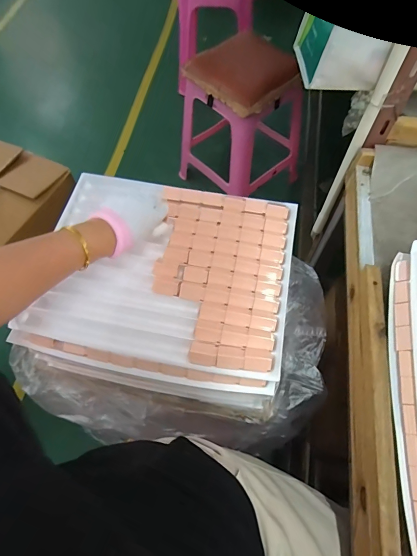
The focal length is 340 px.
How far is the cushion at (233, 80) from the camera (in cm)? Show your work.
Endpoints: (181, 68), (300, 86)
Physical size ≈ 36.0 cm
Size in pixels = √((300 - 181)² + (86 - 68)²) = 120 px
Depth = focal length × physical size / size in pixels = 340 × 36.0 / 120 = 102.0 cm
